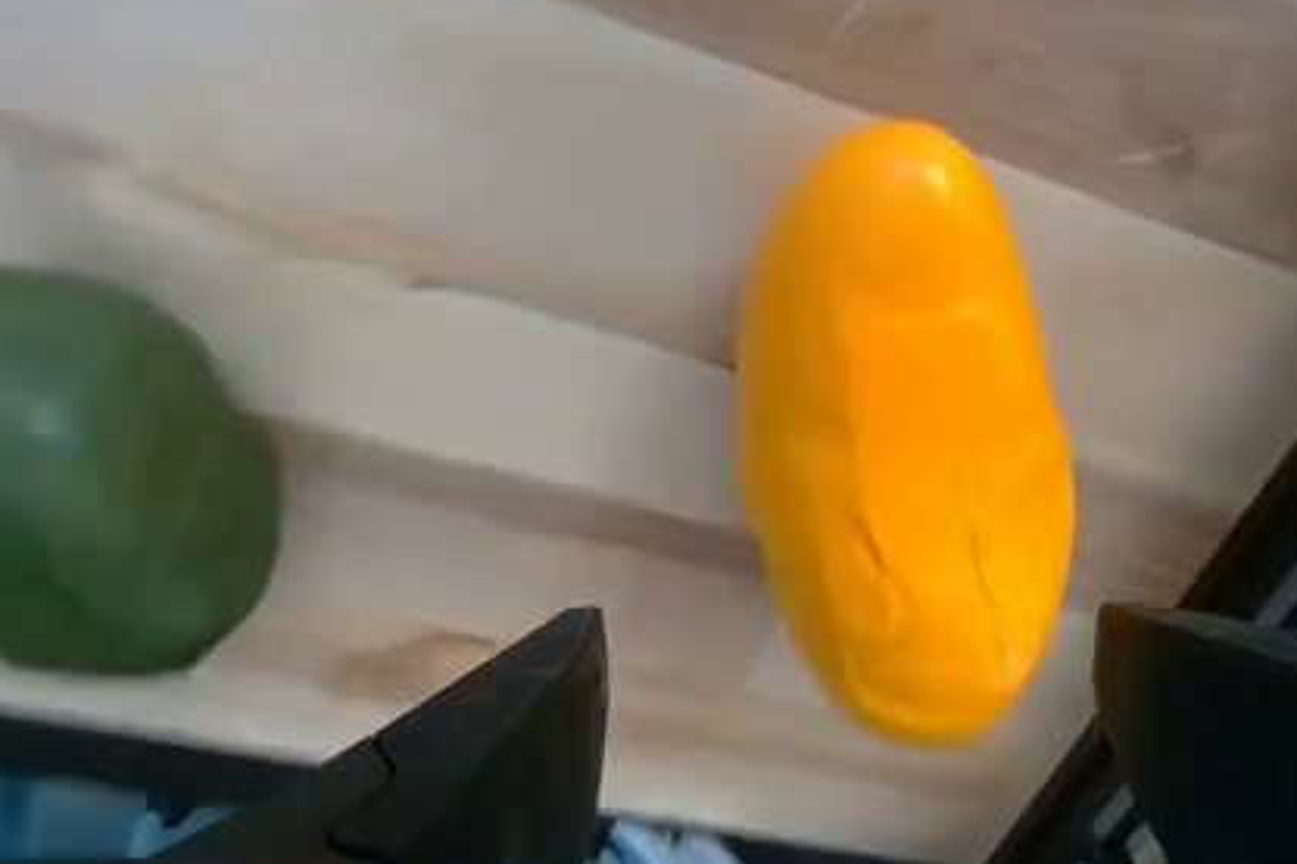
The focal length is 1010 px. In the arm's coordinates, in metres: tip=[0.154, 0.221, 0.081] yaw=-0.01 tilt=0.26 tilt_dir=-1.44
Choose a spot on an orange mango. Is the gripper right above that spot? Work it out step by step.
Orange mango: at (908, 422)
Where the gripper would land: (824, 425)
Gap right in the picture: about 0.012 m
Gap up in the picture: about 0.001 m
Picture right, in the arm's axes = (cos(yaw), sin(yaw)) = (cos(-0.01), sin(-0.01)) = (1.000, -0.010)
Picture up, in the arm's axes = (-sin(yaw), cos(yaw)) = (0.010, 1.000)
Move = gap right * picture right + gap up * picture up = 0.012 * (1.000, -0.010) + 0.001 * (0.010, 1.000) = (0.012, 0.001) m
Target = tip + move = (0.154, 0.221) + (0.012, 0.001) = (0.166, 0.222) m
Distance to move = sqrt(0.012^2 + 0.001^2) = 0.012 m
Lined up (within 0.02 m)? 0.012 < 0.02, so yes
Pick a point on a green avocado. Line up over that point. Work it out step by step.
Green avocado: at (60, 469)
Where the gripper would land: (824, 425)
Gap right in the picture: about -0.111 m
Gap up in the picture: about -0.005 m
Picture right, in the arm's axes = (cos(yaw), sin(yaw)) = (cos(-0.01), sin(-0.01)) = (1.000, -0.010)
Picture up, in the arm's axes = (-sin(yaw), cos(yaw)) = (0.010, 1.000)
Move = gap right * picture right + gap up * picture up = -0.111 * (1.000, -0.010) + (-0.005) * (0.010, 1.000) = (-0.111, -0.004) m
Target = tip + move = (0.154, 0.221) + (-0.111, -0.004) = (0.043, 0.217) m
Distance to move = sqrt((-0.111)^2 + (-0.004)^2) = 0.111 m
Lined up already (within 0.02 m)? 0.111 >= 0.02, so no
